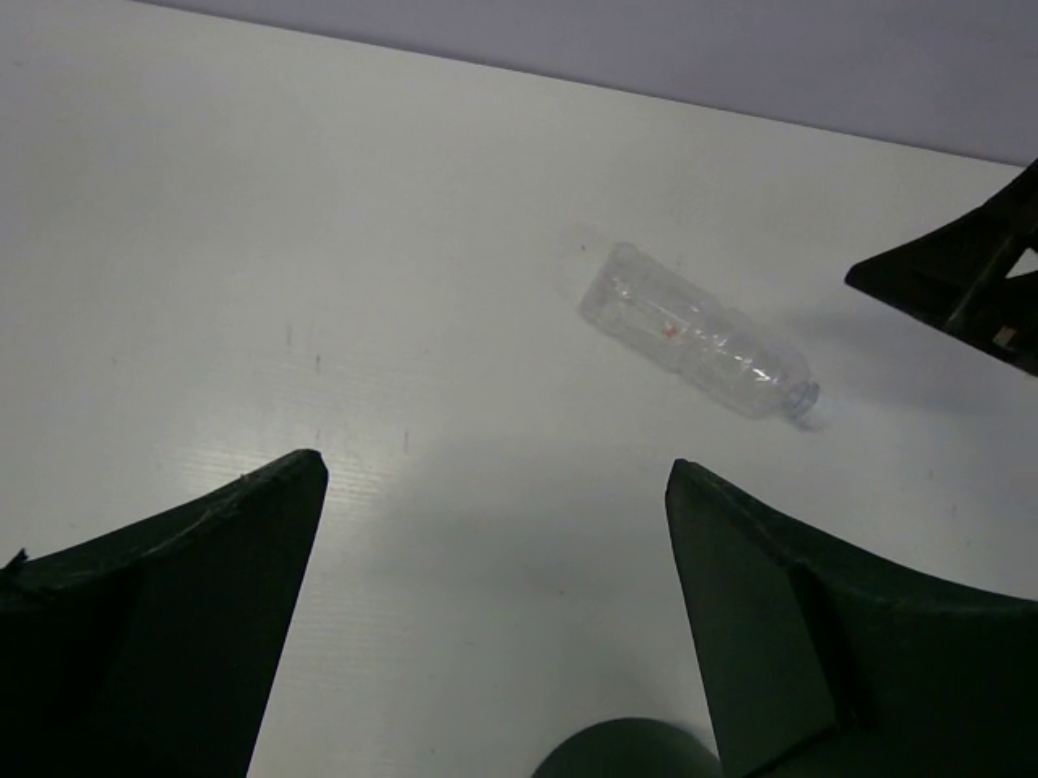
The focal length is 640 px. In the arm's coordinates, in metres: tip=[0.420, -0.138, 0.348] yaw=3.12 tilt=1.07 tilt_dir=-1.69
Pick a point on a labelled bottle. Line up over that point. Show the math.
Labelled bottle: pixel (639, 300)
Where the gripper would land: (430, 496)
Offset right in the picture ≈ 0.162 m
Offset up in the picture ≈ 0.159 m
Picture right, in the arm's axes = (cos(yaw), sin(yaw)) = (cos(3.12), sin(3.12)) = (-1.000, 0.022)
Picture up, in the arm's axes = (-sin(yaw), cos(yaw)) = (-0.022, -1.000)
Move = offset right · picture right + offset up · picture up = 0.162 · (-1.000, 0.022) + 0.159 · (-0.022, -1.000) = (-0.165, -0.155) m
New position = tip + move = (0.420, -0.138) + (-0.165, -0.155) = (0.255, -0.293) m
Length of the move = √((-0.165)² + (-0.155)²) = 0.226 m
Lined up to begin with (within 0.02 m)? 0.226 ≥ 0.02, so no
